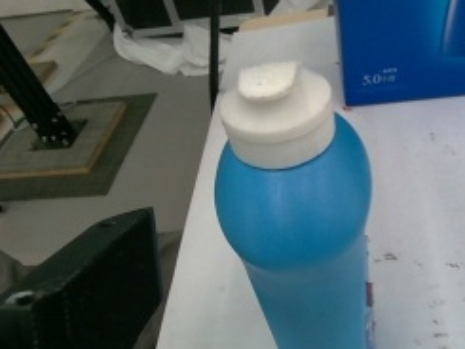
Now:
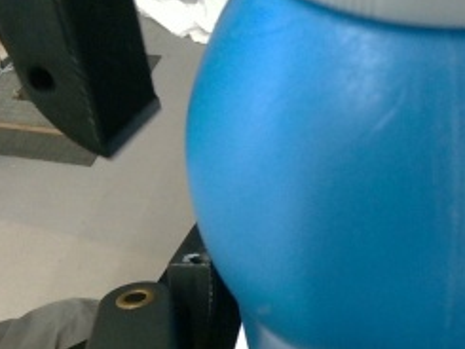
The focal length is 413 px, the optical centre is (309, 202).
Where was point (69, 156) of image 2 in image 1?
[85, 190]
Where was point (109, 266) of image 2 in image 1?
hidden
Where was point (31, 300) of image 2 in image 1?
hidden
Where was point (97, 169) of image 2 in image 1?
[112, 196]
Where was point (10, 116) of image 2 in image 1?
[28, 166]
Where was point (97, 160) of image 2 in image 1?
[111, 188]
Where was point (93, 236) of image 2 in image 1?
hidden
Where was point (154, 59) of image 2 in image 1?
[151, 97]
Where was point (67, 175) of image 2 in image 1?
[85, 206]
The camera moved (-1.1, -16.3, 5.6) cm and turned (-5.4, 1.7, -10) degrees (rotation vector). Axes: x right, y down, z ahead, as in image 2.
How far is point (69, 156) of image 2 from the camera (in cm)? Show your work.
Same point in image 1: (85, 190)
Lens distortion: small
With the camera's turn undone = (85, 190) rotated by (5.4, -1.7, 10) degrees = (75, 109)
Shift in y = 109 − 156 = -47 px
Pixels from centre = 109 − 202 = -93 px
Depth = (focal length × move down − pixels from centre × move ahead) / shift = (413 × (-16.3) − (-93) × 5.6) / (-47) = (-6731.9 − (-520.8)) / (-47) = -6211.1 / (-47) = 132.2 cm
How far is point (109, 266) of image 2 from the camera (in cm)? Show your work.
Same point in image 1: hidden, so can't triangulate
Depth ≈ 108.4 cm
